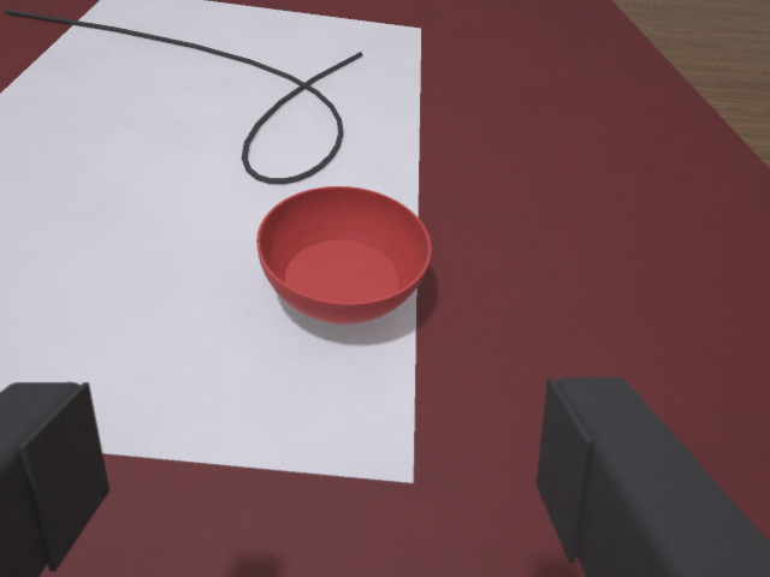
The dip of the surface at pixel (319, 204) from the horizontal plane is 76 deg.
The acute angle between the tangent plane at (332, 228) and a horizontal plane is 55 deg.
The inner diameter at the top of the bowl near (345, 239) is 7.8 cm.
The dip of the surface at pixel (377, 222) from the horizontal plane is 65 deg.
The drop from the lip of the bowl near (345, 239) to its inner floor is 2.6 cm.
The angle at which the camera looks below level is 47 deg.
